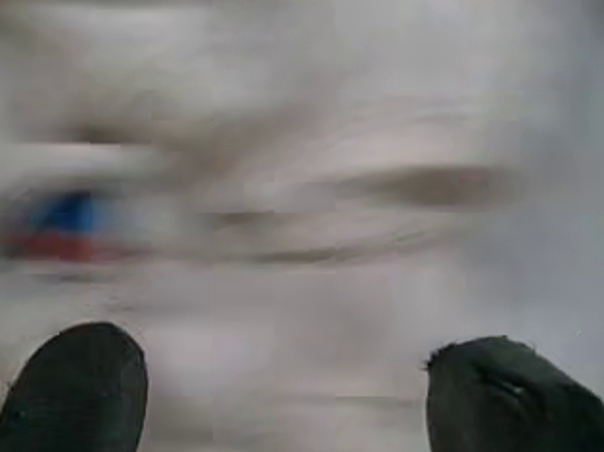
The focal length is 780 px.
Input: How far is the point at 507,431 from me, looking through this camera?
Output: 7.7cm
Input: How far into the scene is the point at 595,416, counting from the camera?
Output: 7.8cm
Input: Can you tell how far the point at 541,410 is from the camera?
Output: 7.8cm
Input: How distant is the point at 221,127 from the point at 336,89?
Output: 2.6cm
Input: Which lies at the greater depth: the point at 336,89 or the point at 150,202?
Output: the point at 336,89
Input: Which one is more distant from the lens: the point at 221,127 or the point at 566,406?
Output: the point at 221,127
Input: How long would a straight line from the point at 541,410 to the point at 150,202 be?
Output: 8.2cm
